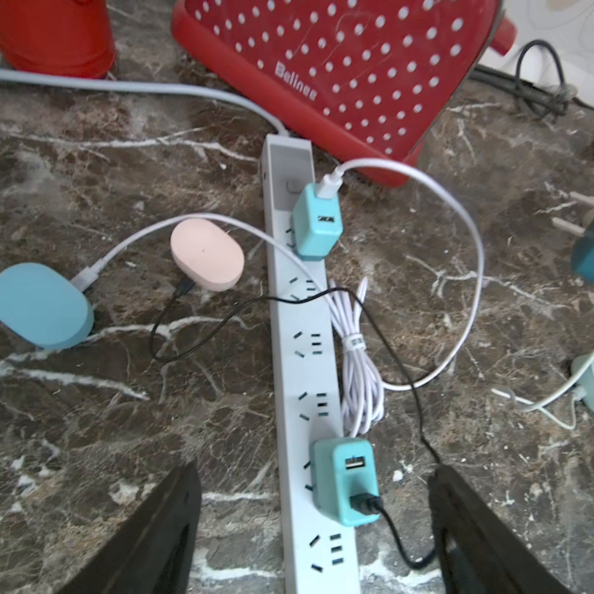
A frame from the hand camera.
length estimate for the pink case at (207, 254): 62 mm
the pink case at (207, 254) width across: 44 mm
camera-to-blue earbud case at (41, 306) distance: 212 mm
the pink case at (207, 254) to the blue earbud case at (41, 306) dist: 108 mm
